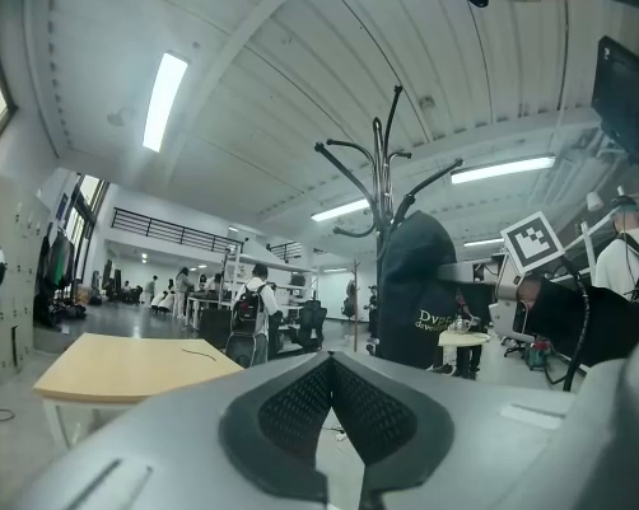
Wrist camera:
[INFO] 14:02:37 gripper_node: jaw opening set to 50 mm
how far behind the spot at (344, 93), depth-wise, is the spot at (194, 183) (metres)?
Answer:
1.34 meters.
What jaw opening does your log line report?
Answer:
50 mm
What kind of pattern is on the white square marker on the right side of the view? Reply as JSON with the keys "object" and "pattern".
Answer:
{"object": "square marker", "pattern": "black and white blocky grid"}
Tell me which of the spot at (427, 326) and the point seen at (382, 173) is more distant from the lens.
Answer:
The point seen at (382, 173).
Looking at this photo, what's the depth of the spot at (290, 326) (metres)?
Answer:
3.33 meters.
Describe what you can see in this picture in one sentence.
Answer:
My gripper points into a large, bright indoor workspace with a light wood-topped table, a coat rack holding a dark garment, lockers, and several people in the background.
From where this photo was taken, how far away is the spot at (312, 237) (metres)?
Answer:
4.70 meters.
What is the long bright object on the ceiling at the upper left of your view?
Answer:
A ceiling light
